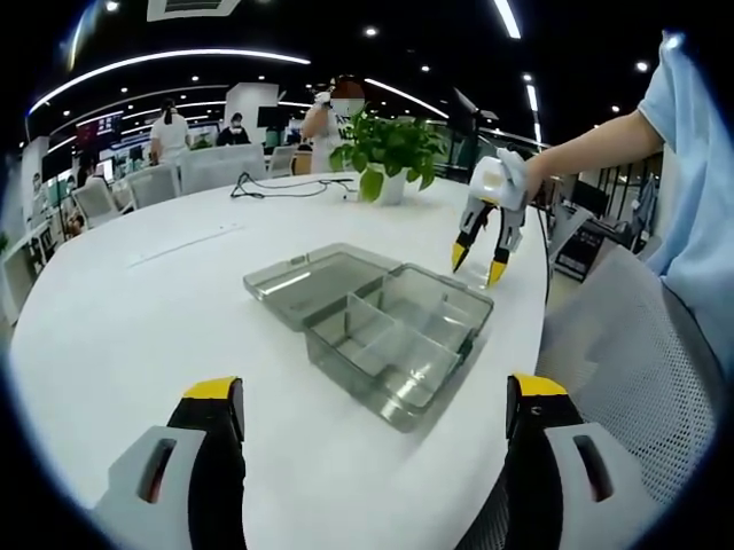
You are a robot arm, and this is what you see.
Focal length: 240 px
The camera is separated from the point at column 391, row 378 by 7.7 inches.
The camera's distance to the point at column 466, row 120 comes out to 67.1 inches.
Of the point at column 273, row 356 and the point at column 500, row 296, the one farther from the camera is the point at column 500, row 296.
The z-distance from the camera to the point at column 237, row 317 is 9.3 inches.
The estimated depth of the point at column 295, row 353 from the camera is 8.2 inches.
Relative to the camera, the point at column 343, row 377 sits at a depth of 7.6 inches.
